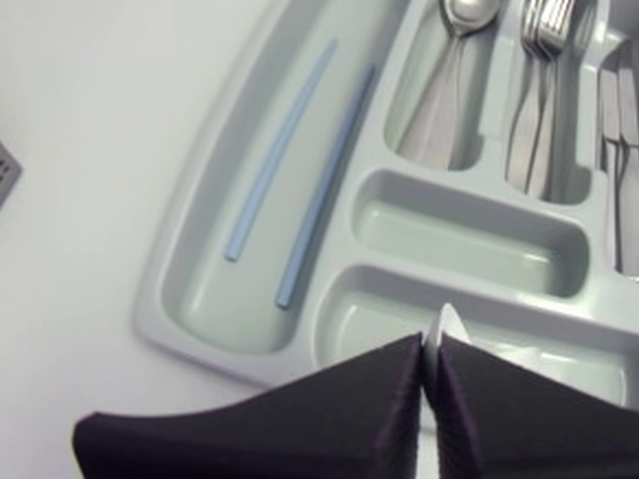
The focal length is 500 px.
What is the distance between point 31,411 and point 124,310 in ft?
0.296

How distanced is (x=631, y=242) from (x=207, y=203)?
26.0cm

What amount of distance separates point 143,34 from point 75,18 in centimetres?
8.5

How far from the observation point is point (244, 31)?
0.355m

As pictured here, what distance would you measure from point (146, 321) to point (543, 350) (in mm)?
212

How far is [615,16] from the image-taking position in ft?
1.088

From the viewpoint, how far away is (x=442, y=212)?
0.875 feet

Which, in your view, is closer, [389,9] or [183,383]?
[183,383]

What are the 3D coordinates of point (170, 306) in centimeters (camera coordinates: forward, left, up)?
(25.0, 7.8, -3.4)

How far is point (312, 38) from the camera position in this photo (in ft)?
1.133

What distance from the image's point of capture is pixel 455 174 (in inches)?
9.81

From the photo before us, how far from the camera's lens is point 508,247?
0.268 metres

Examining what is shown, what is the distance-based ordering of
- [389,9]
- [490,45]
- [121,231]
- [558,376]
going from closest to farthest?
[558,376], [121,231], [490,45], [389,9]

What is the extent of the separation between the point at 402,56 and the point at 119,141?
19.6 centimetres

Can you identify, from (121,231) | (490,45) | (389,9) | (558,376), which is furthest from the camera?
(389,9)

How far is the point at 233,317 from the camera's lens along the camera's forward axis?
26.9 cm

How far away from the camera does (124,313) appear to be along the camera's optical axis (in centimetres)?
27.5

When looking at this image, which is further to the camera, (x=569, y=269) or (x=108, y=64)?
(x=108, y=64)

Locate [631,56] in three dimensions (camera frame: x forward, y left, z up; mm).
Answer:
(335, -253, 154)

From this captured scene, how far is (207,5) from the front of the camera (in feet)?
1.212

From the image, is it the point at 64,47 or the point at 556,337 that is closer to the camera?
the point at 556,337

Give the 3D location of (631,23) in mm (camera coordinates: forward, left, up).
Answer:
(329, -253, 184)

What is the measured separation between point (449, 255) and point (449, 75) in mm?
136
